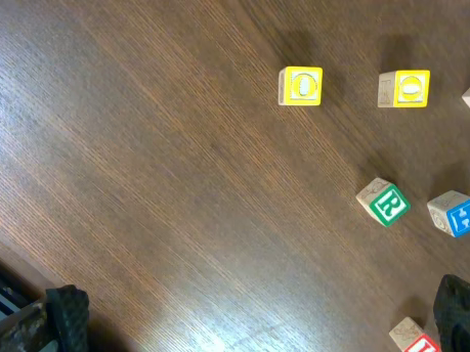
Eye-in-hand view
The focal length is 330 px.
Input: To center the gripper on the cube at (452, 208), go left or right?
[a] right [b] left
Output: a
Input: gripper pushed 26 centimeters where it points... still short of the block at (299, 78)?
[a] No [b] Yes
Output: a
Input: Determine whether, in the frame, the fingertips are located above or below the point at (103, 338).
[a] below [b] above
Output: b
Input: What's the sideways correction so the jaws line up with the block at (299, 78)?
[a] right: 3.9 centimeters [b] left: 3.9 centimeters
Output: a
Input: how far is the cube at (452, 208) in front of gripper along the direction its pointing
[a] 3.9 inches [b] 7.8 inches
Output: b
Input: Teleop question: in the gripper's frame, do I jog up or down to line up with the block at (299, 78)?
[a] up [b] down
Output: a
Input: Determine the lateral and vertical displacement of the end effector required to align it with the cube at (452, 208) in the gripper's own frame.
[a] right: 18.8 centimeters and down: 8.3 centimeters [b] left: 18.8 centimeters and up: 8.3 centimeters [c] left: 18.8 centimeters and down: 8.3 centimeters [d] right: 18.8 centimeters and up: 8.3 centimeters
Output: a
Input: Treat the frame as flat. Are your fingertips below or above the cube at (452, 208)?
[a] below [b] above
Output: a
